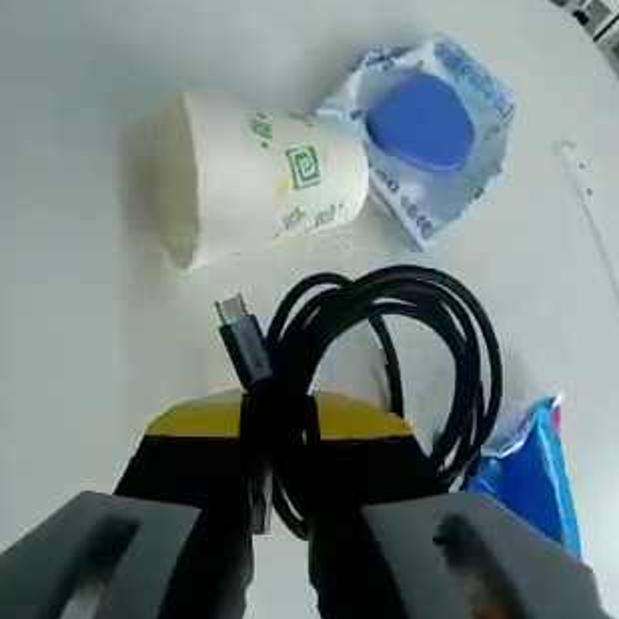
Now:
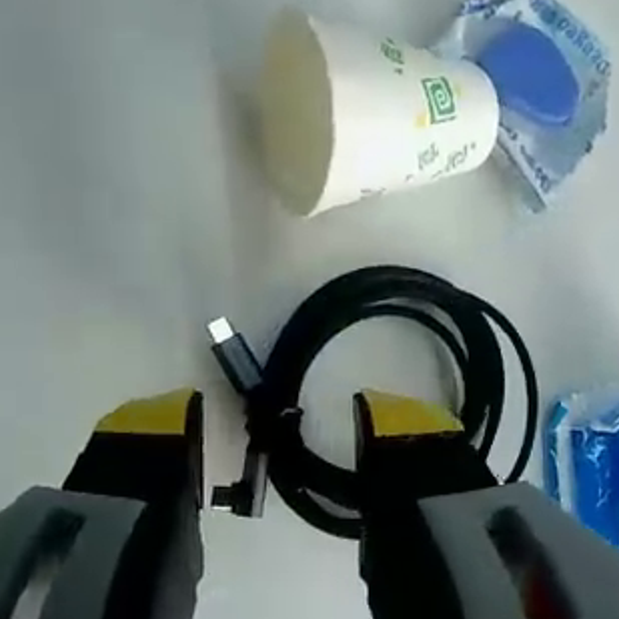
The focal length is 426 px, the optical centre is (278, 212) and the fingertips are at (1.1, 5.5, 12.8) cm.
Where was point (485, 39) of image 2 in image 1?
[382, 90]
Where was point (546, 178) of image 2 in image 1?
[428, 225]
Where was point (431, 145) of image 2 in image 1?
[296, 208]
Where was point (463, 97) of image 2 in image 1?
[328, 162]
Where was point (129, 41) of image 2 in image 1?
[53, 93]
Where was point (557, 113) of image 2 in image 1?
[448, 161]
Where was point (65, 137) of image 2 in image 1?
out of view
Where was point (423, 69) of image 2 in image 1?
[291, 139]
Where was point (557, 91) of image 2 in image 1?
[451, 139]
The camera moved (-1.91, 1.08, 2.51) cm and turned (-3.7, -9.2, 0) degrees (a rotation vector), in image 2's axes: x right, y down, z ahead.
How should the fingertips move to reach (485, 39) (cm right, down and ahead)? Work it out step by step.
Same point in image 1: (382, 90)
Lens distortion: too large to triangulate
Estimated depth: about 23.5 cm
Right of the camera: about 13.4 cm
Down from the camera: about -11.2 cm
Offset = (right, down, depth) - fingertips = (13.4, -11.2, 23.5) - (1.1, 5.5, 12.8) = (12.3, -16.7, 10.7) cm
If I closed now, would that point be between the fingertips? no
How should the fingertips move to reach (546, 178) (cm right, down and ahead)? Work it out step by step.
Same point in image 1: (428, 225)
Lens distortion: too large to triangulate
Estimated depth: about 19.2 cm
Right of the camera: about 14.1 cm
Down from the camera: about -1.8 cm
Offset = (right, down, depth) - fingertips = (14.1, -1.8, 19.2) - (1.1, 5.5, 12.8) = (13.0, -7.3, 6.4) cm
If I closed now, would that point be between the fingertips? no
